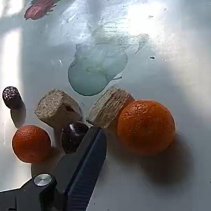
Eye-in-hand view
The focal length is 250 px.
* **the spot at x=101, y=42 observed depth (centimetres):** 23.9
* **farther object (the larger tangerine at x=146, y=127 | the spot at x=64, y=194):** larger tangerine at x=146, y=127
* **camera depth of the spot at x=12, y=33 (centimetres):** 33.3
* **the spot at x=208, y=111 z distance from camera (centimetres):** 15.7
* **distance camera to the spot at x=64, y=153 (centimetres):** 19.5
